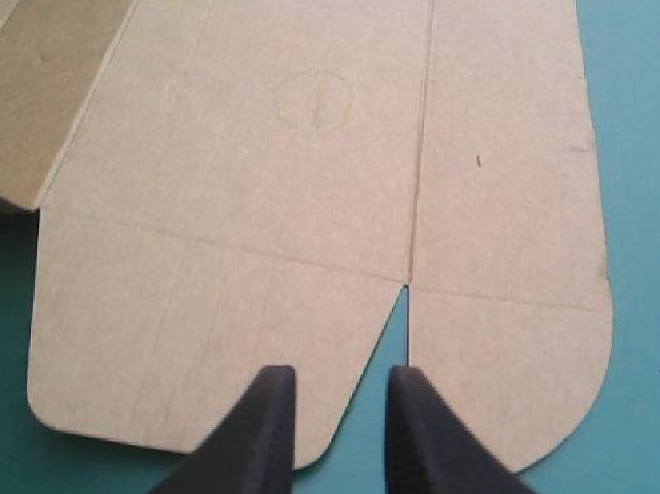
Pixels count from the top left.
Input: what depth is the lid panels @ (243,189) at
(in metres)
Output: 0.349 m.
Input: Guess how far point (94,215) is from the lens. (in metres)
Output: 0.333 m.
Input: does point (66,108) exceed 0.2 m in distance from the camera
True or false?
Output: True.
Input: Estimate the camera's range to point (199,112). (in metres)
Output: 0.378 m.
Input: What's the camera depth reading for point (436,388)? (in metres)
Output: 0.297 m.
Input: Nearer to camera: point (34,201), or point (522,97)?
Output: Point (34,201).
